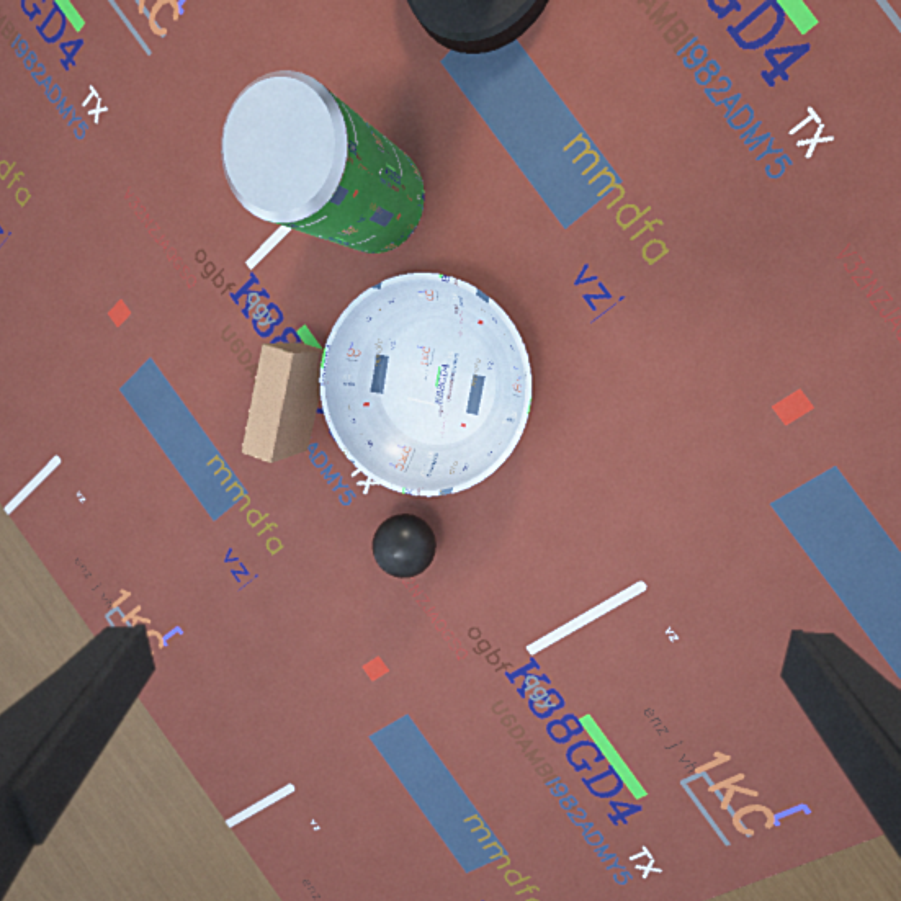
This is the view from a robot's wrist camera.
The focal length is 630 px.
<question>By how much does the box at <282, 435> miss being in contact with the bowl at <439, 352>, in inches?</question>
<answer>0.5 inches</answer>
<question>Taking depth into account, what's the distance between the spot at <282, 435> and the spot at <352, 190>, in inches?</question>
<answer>6.5 inches</answer>
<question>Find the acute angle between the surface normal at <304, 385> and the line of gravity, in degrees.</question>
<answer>90 degrees</answer>
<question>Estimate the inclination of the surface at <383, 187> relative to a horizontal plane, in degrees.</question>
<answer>90 degrees</answer>
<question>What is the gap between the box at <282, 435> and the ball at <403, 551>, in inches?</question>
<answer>3.0 inches</answer>
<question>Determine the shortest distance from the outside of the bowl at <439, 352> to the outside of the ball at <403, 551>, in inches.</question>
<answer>0.9 inches</answer>
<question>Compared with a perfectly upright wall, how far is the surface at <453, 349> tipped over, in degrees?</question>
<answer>90 degrees</answer>
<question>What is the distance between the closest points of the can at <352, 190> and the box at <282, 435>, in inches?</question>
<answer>2.7 inches</answer>
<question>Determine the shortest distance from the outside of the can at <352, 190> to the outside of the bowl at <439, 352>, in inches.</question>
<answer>0.9 inches</answer>
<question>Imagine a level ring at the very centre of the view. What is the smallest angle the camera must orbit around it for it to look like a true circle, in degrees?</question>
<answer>18 degrees</answer>
